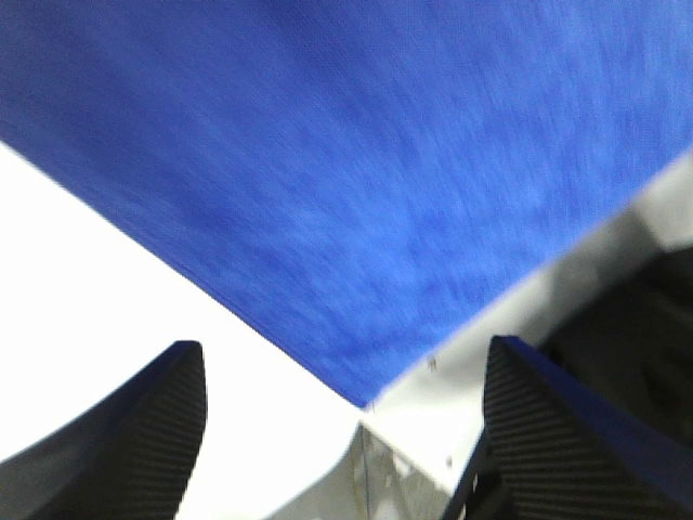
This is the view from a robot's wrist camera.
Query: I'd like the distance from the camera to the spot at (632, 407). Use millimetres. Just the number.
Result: 369
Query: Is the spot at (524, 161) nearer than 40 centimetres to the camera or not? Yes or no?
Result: Yes.
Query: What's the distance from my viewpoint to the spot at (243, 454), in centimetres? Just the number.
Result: 25.8
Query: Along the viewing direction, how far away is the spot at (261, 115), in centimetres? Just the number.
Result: 17.5
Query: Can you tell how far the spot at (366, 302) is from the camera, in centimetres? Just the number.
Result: 22.5
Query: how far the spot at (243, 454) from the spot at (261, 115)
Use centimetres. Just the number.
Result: 16.8
